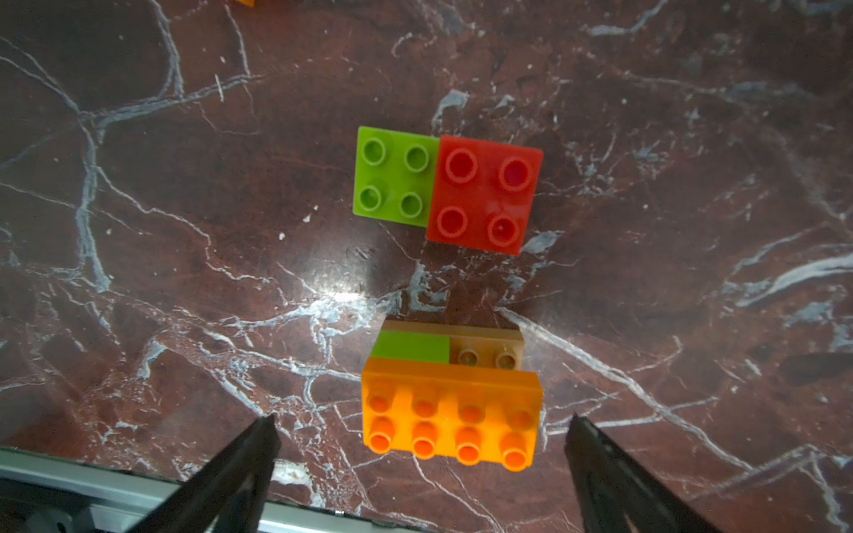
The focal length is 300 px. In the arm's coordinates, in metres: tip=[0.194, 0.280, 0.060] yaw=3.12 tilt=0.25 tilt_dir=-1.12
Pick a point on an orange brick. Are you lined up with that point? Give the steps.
Orange brick: at (451, 415)
Spot straight below the gripper: (423, 414)
Offset right in the image: about 0.010 m
Offset up in the image: about 0.000 m
Image right, in the arm's axes = (cos(yaw), sin(yaw)) = (cos(3.12), sin(3.12)) = (-1.000, 0.022)
Image up, in the arm's axes = (-sin(yaw), cos(yaw)) = (-0.022, -1.000)
Move = offset right * image right + offset up * image up = 0.010 * (-1.000, 0.022) + 0.000 * (-0.022, -1.000) = (-0.010, 0.000) m
Goal = tip + move = (0.194, 0.280) + (-0.010, 0.000) = (0.184, 0.280) m
Distance to move = sqrt((-0.010)^2 + 0.000^2) = 0.010 m
Lined up (within 0.02 m)? 0.010 < 0.02, so yes
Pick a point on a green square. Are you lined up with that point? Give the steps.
Green square: at (395, 177)
Spot straight below the gripper: (423, 414)
Offset right in the image: about -0.015 m
Offset up in the image: about 0.074 m
Image right, in the arm's axes = (cos(yaw), sin(yaw)) = (cos(3.12), sin(3.12)) = (-1.000, 0.022)
Image up, in the arm's axes = (-sin(yaw), cos(yaw)) = (-0.022, -1.000)
Move = offset right * image right + offset up * image up = -0.015 * (-1.000, 0.022) + 0.074 * (-0.022, -1.000) = (0.013, -0.074) m
Goal = tip + move = (0.194, 0.280) + (0.013, -0.074) = (0.207, 0.206) m
Distance to move = sqrt(0.013^2 + (-0.074)^2) = 0.075 m
Lined up (within 0.02 m)? 0.075 >= 0.02, so no
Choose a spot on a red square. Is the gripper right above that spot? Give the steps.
Red square: at (484, 194)
Spot straight below the gripper: (423, 414)
Offset right in the image: about 0.018 m
Offset up in the image: about 0.068 m
Image right, in the arm's axes = (cos(yaw), sin(yaw)) = (cos(3.12), sin(3.12)) = (-1.000, 0.022)
Image up, in the arm's axes = (-sin(yaw), cos(yaw)) = (-0.022, -1.000)
Move = offset right * image right + offset up * image up = 0.018 * (-1.000, 0.022) + 0.068 * (-0.022, -1.000) = (-0.019, -0.068) m
Goal = tip + move = (0.194, 0.280) + (-0.019, -0.068) = (0.175, 0.212) m
Distance to move = sqrt((-0.019)^2 + (-0.068)^2) = 0.071 m
Lined up (within 0.02 m)? 0.071 >= 0.02, so no
